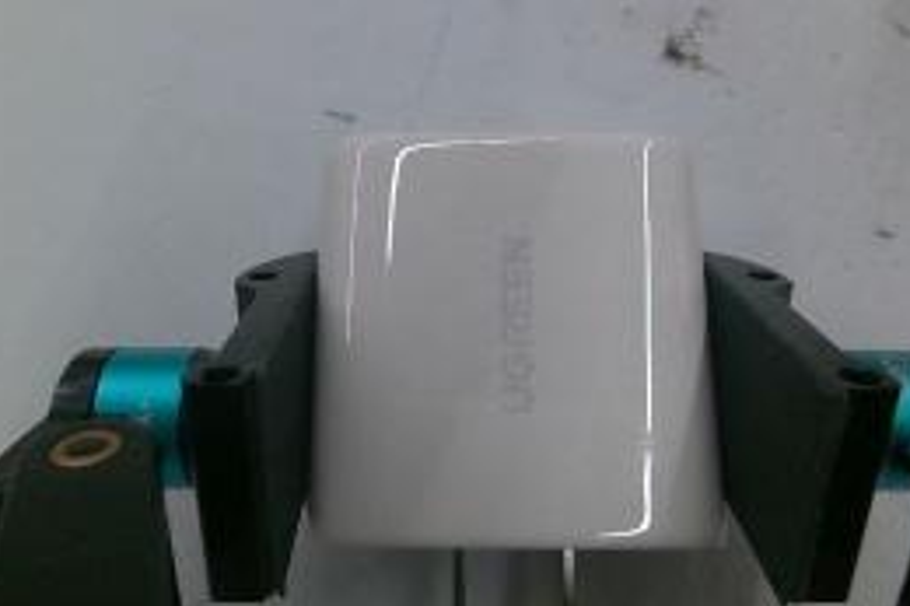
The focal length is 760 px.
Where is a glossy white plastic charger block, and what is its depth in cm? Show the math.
Pixel: (516, 401)
Endpoints: (518, 138), (518, 544)
Apparent size = 544 − 138 = 406 px
Physical size ≈ 4.2 cm
Distance from the camera = focal length × physical size / apparent size = 760 × 4.2 / 406 = 7.9 cm
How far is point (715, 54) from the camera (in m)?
0.126
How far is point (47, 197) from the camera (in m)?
0.124
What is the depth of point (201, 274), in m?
0.119
